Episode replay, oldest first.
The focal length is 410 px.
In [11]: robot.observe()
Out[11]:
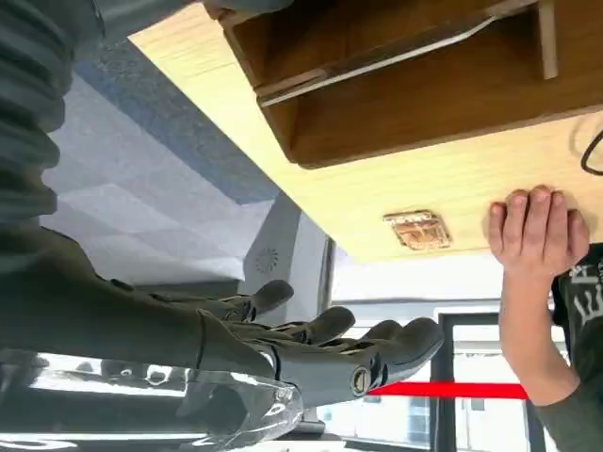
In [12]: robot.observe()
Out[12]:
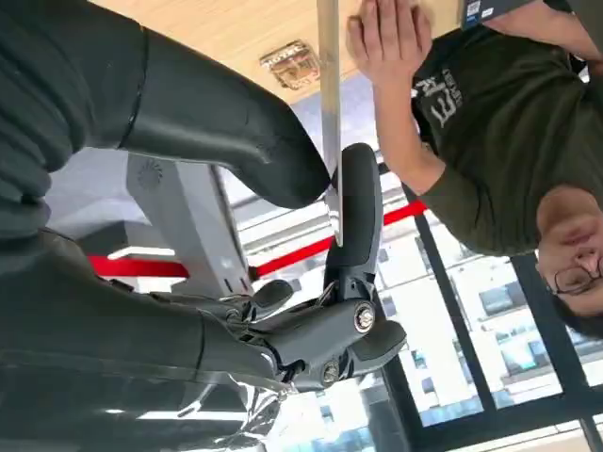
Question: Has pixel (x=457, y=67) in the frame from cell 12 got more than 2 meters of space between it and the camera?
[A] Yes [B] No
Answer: B

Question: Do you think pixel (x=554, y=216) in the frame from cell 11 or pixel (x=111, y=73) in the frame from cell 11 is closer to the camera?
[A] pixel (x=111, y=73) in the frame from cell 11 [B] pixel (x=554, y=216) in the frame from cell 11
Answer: B

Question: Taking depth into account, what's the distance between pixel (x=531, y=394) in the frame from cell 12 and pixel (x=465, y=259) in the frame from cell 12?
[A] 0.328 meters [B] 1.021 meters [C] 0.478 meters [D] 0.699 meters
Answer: B

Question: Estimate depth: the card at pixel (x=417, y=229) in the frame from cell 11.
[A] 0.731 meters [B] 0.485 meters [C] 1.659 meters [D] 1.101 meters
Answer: B

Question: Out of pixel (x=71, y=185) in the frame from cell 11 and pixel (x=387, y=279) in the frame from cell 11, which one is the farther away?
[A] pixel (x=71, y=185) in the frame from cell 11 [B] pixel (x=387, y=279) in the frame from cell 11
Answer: B

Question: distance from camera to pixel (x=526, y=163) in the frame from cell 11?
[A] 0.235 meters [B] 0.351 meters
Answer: B

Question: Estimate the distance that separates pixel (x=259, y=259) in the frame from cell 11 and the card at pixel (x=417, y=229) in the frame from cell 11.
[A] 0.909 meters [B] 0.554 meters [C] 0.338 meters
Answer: A

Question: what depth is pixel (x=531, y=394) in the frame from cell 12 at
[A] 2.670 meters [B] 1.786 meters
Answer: A

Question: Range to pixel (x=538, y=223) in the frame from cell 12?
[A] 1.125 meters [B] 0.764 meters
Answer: B

